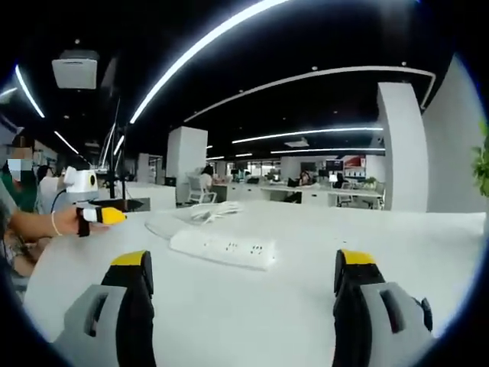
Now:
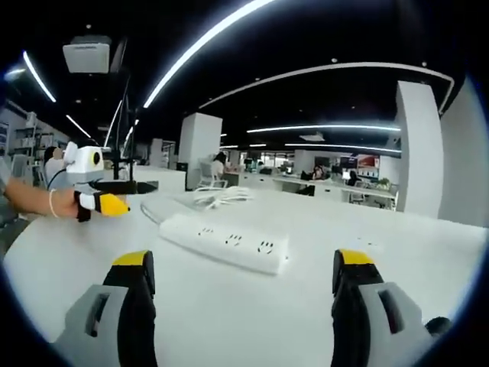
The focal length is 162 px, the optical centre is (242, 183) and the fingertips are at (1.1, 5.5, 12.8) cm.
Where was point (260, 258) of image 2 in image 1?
[253, 258]
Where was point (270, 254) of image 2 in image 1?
[261, 255]
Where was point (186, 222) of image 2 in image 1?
[187, 236]
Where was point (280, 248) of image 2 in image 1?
[267, 250]
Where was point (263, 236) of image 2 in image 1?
[254, 242]
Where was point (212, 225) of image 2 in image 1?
[209, 237]
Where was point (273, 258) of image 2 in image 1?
[263, 257]
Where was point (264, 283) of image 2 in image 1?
[257, 280]
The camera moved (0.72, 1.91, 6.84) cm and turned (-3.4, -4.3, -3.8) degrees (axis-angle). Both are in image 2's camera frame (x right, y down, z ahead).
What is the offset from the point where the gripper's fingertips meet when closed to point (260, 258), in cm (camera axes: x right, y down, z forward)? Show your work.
Same point in image 1: (253, 258)
Lens distortion: too large to triangulate
Depth ≈ 18.4 cm
Right of the camera ≈ 2.2 cm
Down from the camera ≈ 9.3 cm
From the fingertips = (right, down, depth) - fingertips = (2.2, 9.3, 18.4) - (1.1, 5.5, 12.8) = (1.1, 3.8, 5.6) cm
Between the fingers? no
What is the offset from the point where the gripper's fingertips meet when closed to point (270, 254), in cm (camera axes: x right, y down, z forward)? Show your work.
Same point in image 1: (261, 255)
Lens distortion: small
Corrected for the turn = (261, 255) rotated by (3.4, 4.3, 3.8) degrees = (268, 246)
Shift in y = 246 - 254 = -8 px, too small to triangulate
Depth ≈ 18.3 cm
Right of the camera ≈ 3.5 cm
Down from the camera ≈ 8.8 cm
From the fingertips = (right, down, depth) - fingertips = (3.5, 8.8, 18.3) - (1.1, 5.5, 12.8) = (2.4, 3.3, 5.5) cm
Between the fingers? no
